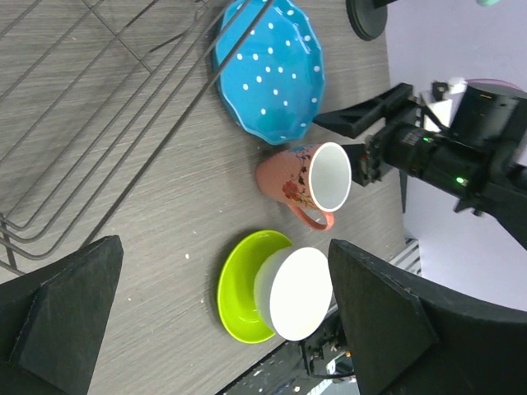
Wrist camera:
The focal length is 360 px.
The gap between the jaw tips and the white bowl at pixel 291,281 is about 31.0 cm.
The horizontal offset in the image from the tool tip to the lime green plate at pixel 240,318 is 1.8 cm to the right.
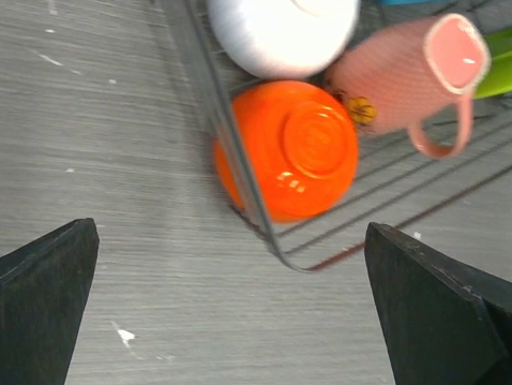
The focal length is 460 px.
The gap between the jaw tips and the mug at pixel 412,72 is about 21.5 cm.
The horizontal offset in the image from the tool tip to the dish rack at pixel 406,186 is 16.3 cm to the right.
